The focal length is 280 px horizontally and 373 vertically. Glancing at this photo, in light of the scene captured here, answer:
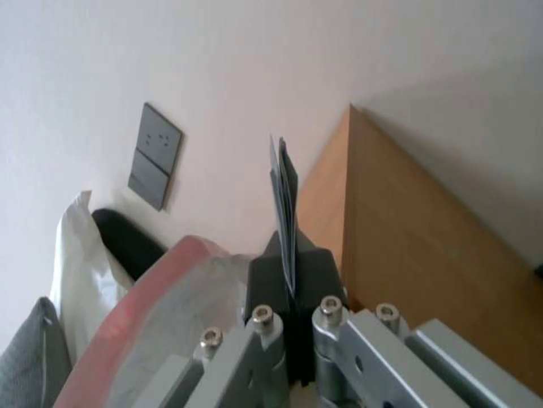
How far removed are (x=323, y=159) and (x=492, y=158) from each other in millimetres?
259

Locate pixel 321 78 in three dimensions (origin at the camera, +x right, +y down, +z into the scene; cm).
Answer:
(7.8, -15.2, 43.7)

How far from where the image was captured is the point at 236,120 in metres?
0.51

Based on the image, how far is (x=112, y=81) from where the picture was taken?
21.45 inches

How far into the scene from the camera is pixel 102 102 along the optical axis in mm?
572

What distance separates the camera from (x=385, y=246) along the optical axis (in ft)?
0.80

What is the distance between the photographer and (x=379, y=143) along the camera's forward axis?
0.40m

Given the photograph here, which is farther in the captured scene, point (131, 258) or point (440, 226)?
point (131, 258)

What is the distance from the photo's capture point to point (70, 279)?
59.2 cm

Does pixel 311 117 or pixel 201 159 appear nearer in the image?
pixel 311 117

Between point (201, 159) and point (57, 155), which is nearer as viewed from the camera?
point (201, 159)

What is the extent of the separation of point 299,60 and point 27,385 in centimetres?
63.7

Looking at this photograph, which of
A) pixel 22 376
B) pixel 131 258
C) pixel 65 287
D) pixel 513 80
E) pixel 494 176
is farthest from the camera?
pixel 131 258

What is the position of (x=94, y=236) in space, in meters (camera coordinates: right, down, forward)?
(-0.418, 0.052, 0.640)

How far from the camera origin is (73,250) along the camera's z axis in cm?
60.4

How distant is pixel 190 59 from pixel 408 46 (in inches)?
13.87

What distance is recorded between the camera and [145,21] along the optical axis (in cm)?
47.7

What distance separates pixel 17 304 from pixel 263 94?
3.809ft

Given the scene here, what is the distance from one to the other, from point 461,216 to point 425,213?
126 millimetres

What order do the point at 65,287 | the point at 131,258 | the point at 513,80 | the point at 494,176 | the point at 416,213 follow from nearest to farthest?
the point at 416,213 → the point at 513,80 → the point at 494,176 → the point at 65,287 → the point at 131,258

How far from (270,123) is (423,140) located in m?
0.25

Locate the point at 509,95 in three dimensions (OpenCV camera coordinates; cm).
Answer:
(33.0, -11.6, 37.9)

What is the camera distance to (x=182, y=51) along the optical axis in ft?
1.58
